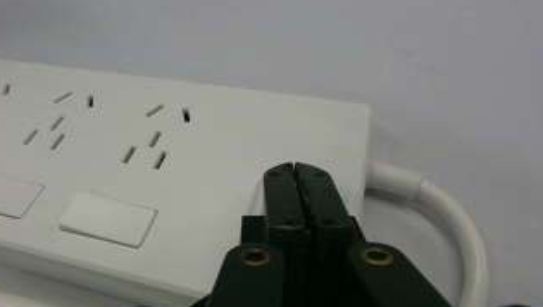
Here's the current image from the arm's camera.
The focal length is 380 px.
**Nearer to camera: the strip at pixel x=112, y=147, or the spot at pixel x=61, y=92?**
The strip at pixel x=112, y=147.

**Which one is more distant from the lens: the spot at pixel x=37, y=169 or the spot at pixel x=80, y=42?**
The spot at pixel x=80, y=42.

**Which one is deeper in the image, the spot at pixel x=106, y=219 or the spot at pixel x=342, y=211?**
The spot at pixel x=106, y=219.

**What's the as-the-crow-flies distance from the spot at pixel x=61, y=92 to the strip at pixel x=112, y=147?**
1.8 in.

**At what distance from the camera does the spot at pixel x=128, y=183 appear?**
4.9 in.

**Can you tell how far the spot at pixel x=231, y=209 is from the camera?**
4.6 in.

